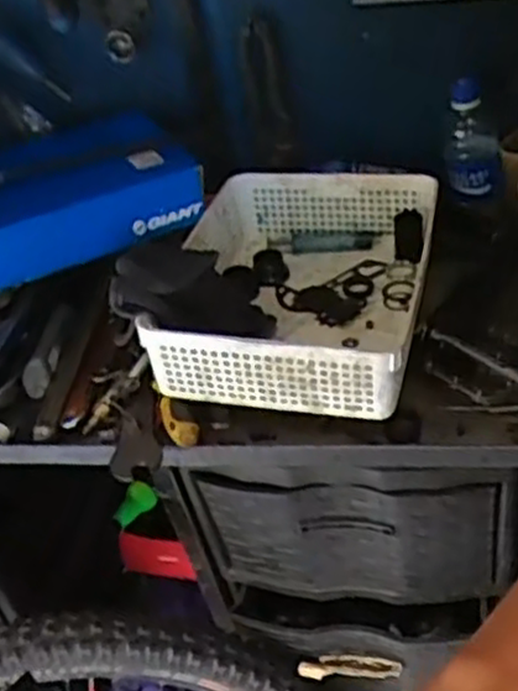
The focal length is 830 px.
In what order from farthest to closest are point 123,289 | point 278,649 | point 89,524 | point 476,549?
point 89,524 > point 278,649 > point 476,549 > point 123,289

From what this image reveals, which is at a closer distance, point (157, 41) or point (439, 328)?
point (439, 328)

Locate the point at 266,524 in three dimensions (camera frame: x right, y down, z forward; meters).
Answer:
(0.008, 0.189, 0.864)

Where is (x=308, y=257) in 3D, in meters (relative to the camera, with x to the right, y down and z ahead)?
(0.058, -0.101, 0.968)

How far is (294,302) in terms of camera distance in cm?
90.1

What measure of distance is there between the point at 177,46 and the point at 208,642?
2.182 feet

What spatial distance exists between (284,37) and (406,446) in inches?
18.41

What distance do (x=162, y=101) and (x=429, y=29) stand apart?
1.050ft

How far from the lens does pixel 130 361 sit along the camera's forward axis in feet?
2.989

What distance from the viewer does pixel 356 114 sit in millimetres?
939

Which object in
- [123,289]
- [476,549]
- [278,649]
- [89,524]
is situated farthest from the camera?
[89,524]

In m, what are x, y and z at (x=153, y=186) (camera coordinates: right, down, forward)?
(-0.110, -0.167, 0.888)

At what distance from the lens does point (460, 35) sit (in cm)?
87.8

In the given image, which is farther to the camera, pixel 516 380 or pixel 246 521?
pixel 246 521

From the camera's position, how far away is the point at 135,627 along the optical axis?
88.7 cm

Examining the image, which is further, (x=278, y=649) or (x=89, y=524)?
(x=89, y=524)

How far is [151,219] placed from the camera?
2.929 ft

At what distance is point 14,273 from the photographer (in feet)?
2.764

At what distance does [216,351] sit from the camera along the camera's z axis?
728 mm

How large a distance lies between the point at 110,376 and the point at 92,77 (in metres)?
0.349

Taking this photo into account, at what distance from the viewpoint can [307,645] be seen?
92.1 cm

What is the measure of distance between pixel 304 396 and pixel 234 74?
42.2cm

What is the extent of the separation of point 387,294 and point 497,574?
0.323 meters
